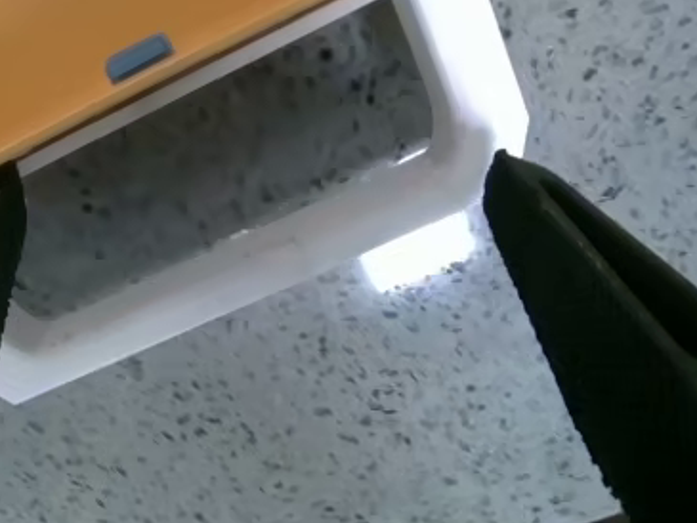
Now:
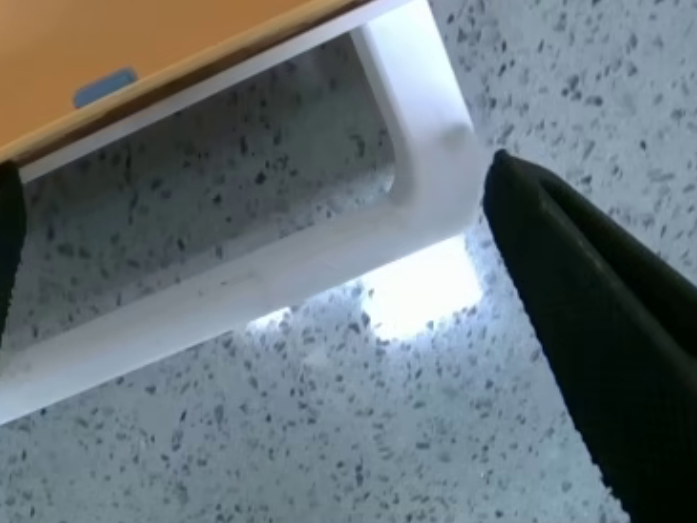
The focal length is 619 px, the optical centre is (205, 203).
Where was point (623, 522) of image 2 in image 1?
hidden
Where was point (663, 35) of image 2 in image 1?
out of view
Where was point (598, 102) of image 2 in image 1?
out of view
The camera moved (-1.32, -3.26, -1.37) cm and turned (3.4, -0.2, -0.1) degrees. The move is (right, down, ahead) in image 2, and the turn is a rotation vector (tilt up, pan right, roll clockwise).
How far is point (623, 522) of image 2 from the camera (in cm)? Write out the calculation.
Same point in image 1: hidden, so can't triangulate
Estimated depth ≈ 19.6 cm
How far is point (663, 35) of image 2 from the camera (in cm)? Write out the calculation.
Same point in image 1: out of view, so can't triangulate
Estimated depth ≈ 16.1 cm
